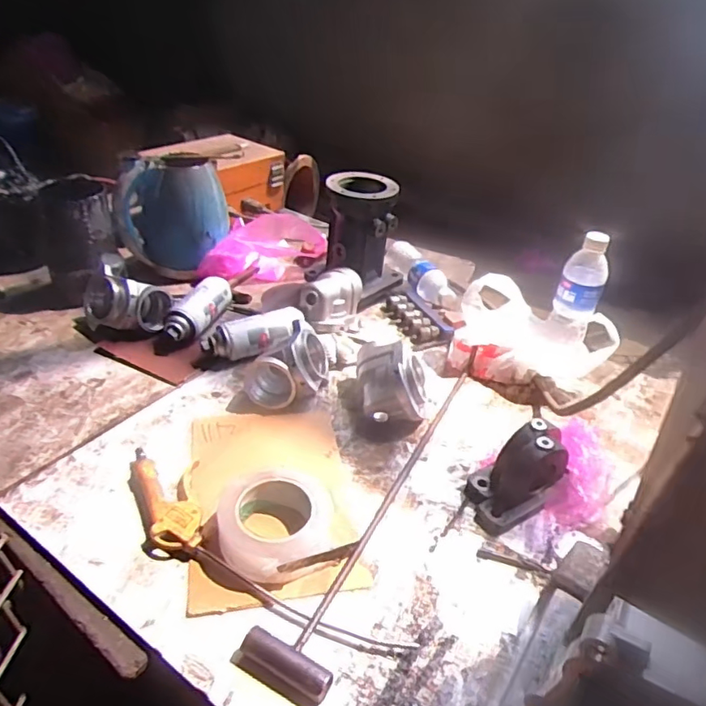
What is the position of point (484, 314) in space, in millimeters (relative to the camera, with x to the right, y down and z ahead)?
(210, -61, 890)

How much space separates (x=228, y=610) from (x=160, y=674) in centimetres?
23.9

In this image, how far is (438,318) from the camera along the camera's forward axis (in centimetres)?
98.3

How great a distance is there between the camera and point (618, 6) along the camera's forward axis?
227.5 cm

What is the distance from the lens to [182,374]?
831 millimetres

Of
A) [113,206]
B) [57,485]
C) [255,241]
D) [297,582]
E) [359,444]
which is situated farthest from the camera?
[255,241]

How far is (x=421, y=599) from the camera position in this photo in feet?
1.864

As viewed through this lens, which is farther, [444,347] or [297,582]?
[444,347]

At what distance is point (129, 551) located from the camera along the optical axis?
572 millimetres

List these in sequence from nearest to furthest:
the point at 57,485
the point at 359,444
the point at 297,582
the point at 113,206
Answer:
the point at 297,582
the point at 57,485
the point at 359,444
the point at 113,206

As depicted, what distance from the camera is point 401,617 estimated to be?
55.2 cm

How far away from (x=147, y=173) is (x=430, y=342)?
59.4cm

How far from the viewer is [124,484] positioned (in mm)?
653

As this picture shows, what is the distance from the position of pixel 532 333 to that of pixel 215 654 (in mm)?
644

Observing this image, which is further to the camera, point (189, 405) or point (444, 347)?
point (444, 347)

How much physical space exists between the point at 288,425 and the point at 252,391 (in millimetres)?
71

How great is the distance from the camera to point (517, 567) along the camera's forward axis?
60.8cm

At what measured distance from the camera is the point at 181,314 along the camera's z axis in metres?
0.874

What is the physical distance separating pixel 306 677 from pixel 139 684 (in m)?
0.319

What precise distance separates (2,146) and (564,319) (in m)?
1.175

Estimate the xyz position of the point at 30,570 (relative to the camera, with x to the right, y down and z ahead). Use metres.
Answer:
(-0.326, 0.219, 0.559)

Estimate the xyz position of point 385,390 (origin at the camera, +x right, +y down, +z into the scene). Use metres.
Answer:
(0.045, 0.052, 0.771)

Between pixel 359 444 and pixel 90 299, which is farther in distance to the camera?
pixel 90 299
